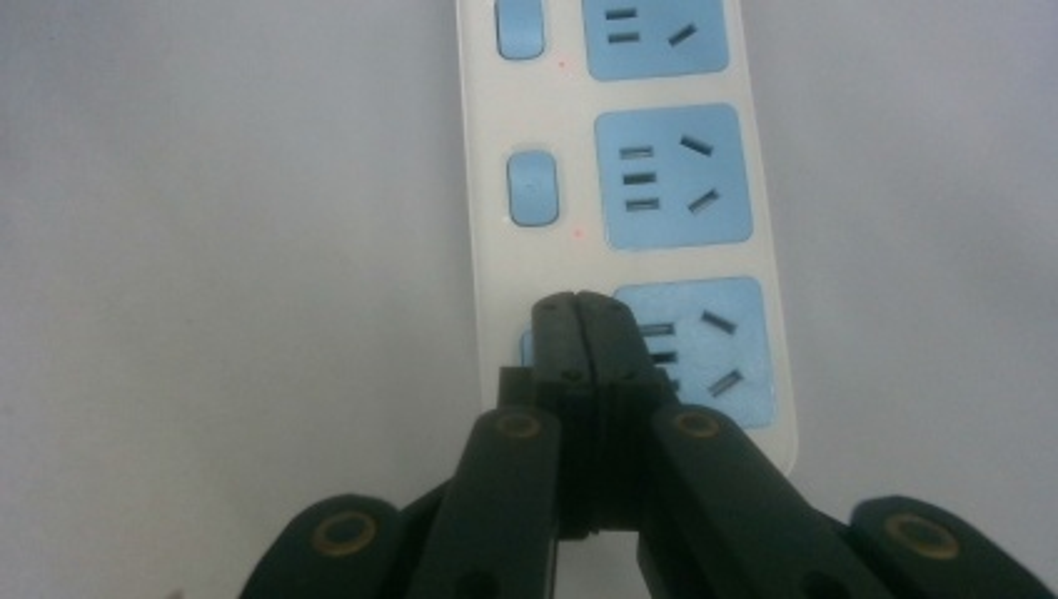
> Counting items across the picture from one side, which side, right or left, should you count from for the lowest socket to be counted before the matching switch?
right
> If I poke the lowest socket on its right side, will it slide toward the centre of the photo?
yes
